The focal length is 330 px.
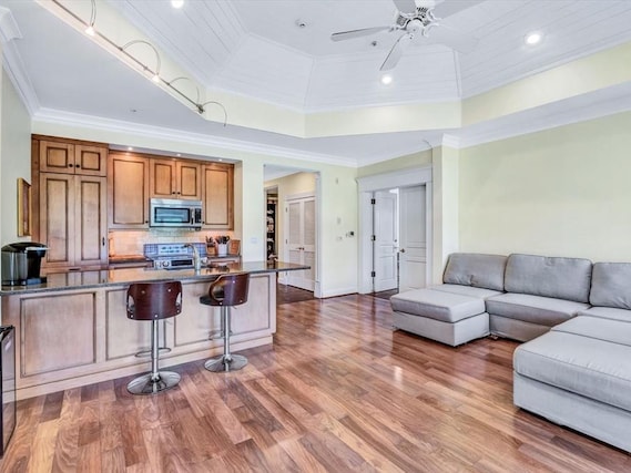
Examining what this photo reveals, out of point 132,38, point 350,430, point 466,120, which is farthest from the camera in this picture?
point 466,120

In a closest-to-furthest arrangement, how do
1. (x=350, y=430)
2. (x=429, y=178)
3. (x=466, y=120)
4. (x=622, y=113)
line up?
(x=350, y=430) → (x=622, y=113) → (x=466, y=120) → (x=429, y=178)

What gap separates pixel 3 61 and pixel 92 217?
6.35 ft

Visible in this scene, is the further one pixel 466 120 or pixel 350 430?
pixel 466 120

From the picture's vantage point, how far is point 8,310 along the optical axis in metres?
2.46

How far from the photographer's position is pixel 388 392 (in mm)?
2695

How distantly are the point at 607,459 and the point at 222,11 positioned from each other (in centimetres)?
443

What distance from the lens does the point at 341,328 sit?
174 inches

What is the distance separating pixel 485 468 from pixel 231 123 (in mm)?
4169

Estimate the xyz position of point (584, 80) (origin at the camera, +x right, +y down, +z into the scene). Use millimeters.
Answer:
(2710, -1573, 3364)

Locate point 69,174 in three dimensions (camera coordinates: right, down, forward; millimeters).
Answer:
(-2917, -736, 3892)

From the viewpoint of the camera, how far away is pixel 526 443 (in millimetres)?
2054

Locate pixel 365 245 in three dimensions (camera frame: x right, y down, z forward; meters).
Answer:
(0.99, 0.18, 6.59)

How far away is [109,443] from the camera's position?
2050 mm

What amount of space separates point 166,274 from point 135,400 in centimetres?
107

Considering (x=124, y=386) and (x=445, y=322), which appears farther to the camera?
(x=445, y=322)

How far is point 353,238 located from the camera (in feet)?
21.7

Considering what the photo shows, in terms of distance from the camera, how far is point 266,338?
3.80m

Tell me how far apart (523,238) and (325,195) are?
3.23 m

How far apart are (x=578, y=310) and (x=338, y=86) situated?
376 cm

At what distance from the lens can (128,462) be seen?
1884mm

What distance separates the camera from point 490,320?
4.00 m
